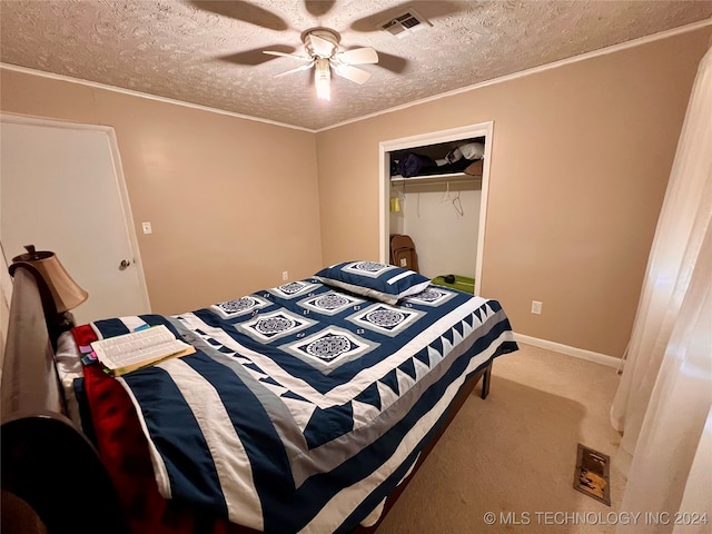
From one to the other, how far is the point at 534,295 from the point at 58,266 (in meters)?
3.36

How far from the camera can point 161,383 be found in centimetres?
90

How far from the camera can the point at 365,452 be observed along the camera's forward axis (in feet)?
3.09

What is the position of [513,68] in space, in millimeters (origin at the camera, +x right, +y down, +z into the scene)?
(1254, -1582, 2225)

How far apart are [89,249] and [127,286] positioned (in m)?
0.43

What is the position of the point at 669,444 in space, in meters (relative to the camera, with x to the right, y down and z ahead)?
(1.02, 0.58, 0.91)

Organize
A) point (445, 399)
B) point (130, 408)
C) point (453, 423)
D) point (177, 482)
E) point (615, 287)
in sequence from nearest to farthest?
point (177, 482) < point (130, 408) < point (445, 399) < point (453, 423) < point (615, 287)

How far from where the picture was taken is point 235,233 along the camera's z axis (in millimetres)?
3305

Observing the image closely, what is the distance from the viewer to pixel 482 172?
2781 mm

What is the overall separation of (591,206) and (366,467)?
97.8 inches

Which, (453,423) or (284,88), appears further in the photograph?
(284,88)

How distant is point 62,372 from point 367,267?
169 cm

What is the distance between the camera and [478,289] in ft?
9.45

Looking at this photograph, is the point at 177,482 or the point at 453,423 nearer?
the point at 177,482

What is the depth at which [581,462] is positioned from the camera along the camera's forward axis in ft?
4.99

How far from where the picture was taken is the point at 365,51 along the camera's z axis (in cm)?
163

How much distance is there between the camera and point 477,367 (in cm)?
163

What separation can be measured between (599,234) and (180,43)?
326cm

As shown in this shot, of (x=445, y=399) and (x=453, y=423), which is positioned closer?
(x=445, y=399)

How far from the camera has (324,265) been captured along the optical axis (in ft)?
14.3

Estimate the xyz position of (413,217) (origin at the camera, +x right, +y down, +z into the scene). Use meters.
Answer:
(0.80, -0.69, 3.90)

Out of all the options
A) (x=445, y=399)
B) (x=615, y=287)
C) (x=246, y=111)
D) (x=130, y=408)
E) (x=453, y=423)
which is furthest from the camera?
(x=246, y=111)

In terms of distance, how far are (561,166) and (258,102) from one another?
9.23 ft
